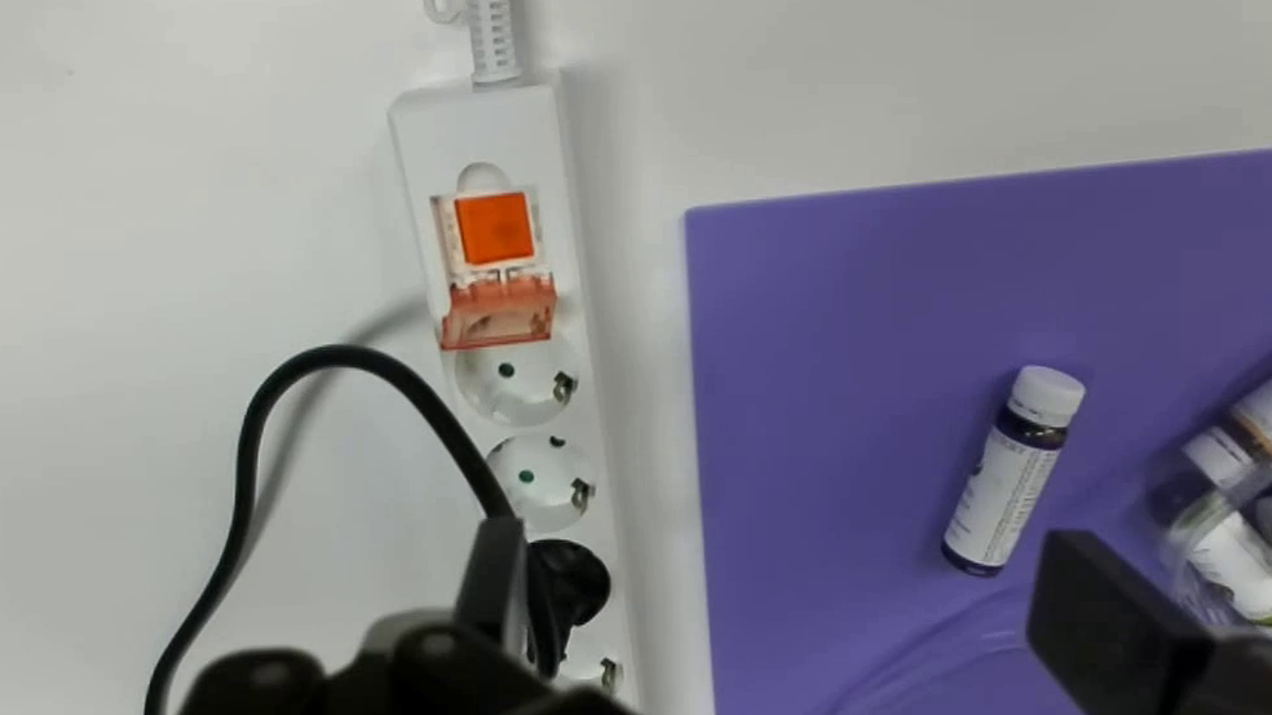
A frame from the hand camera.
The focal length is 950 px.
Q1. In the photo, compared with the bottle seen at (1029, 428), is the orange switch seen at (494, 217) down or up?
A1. up

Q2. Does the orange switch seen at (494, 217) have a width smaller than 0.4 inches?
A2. no

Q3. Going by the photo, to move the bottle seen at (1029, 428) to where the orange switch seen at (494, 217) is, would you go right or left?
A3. left

